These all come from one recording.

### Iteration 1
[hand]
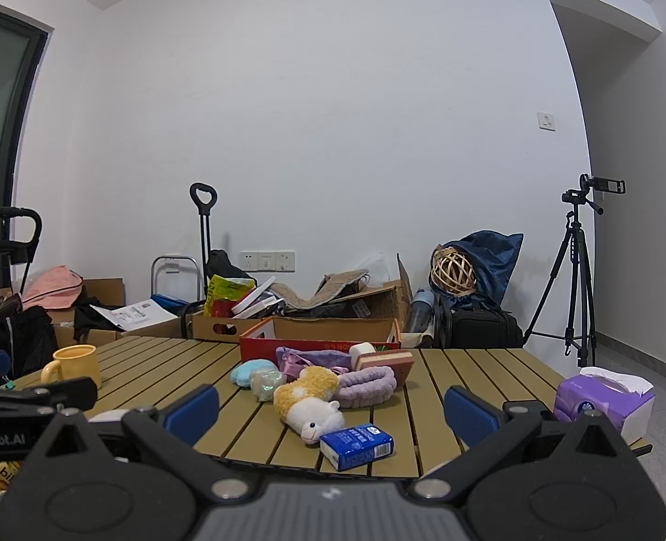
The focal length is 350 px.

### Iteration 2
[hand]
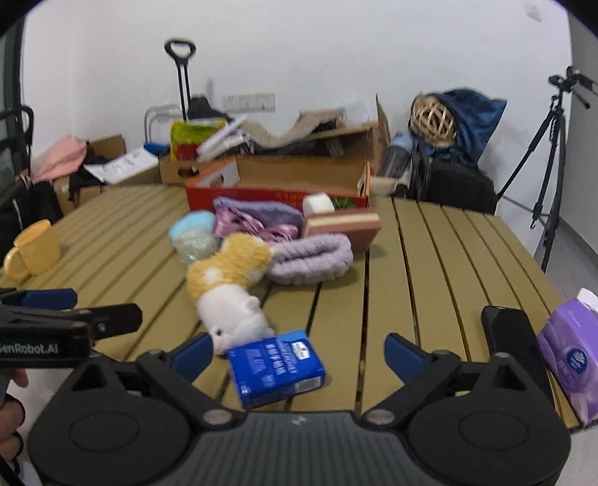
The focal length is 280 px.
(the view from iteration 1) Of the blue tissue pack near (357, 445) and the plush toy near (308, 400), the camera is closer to the blue tissue pack.
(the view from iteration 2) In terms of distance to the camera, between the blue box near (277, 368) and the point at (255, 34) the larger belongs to the point at (255, 34).
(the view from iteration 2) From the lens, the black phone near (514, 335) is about 0.24 meters away.
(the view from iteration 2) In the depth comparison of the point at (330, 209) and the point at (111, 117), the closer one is the point at (330, 209).
